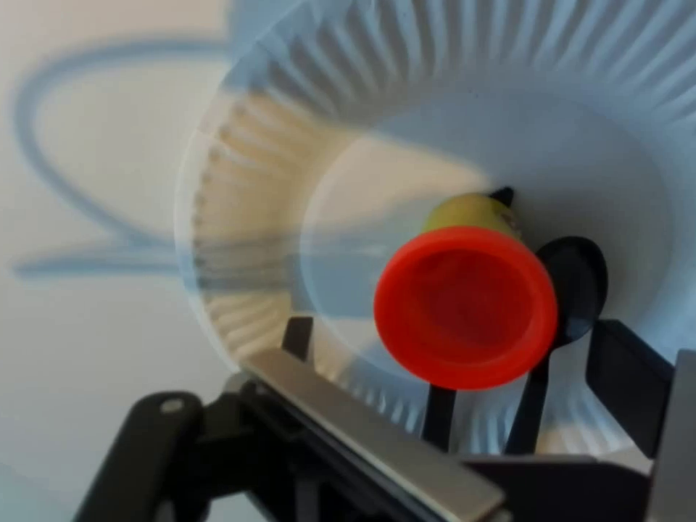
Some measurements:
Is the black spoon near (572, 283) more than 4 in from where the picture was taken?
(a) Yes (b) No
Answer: (a)
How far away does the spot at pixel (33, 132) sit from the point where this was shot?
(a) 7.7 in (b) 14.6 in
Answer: (a)
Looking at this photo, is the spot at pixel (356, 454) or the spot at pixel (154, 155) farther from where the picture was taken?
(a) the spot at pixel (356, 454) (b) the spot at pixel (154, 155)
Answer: (b)
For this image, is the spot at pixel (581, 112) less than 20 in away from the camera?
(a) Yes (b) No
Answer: (a)
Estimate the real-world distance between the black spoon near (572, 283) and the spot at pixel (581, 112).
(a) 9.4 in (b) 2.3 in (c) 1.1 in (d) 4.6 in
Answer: (b)
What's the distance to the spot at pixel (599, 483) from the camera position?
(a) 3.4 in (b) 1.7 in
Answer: (a)
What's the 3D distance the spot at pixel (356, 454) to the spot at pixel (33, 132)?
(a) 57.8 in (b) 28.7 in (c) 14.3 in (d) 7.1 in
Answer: (d)
